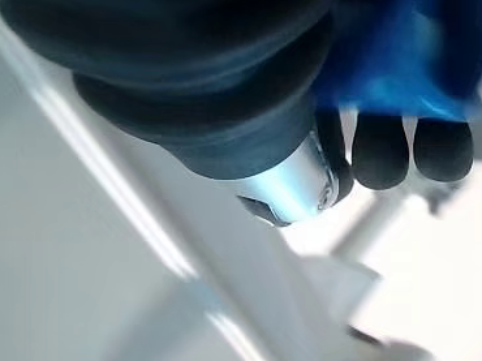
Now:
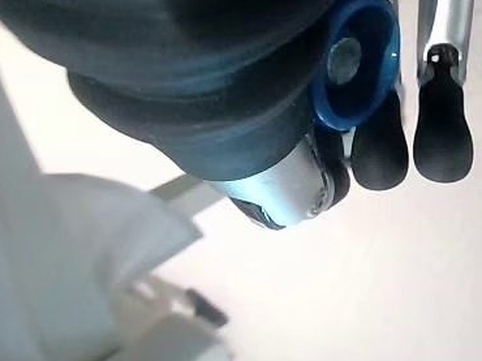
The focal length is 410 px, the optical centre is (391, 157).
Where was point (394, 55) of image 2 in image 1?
moved
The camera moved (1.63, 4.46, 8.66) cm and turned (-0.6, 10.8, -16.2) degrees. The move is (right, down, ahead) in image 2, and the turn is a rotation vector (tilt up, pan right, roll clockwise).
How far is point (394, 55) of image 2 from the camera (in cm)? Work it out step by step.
In image 1: it moved, so can't triangulate
Depth by eye ~ 10.8 cm
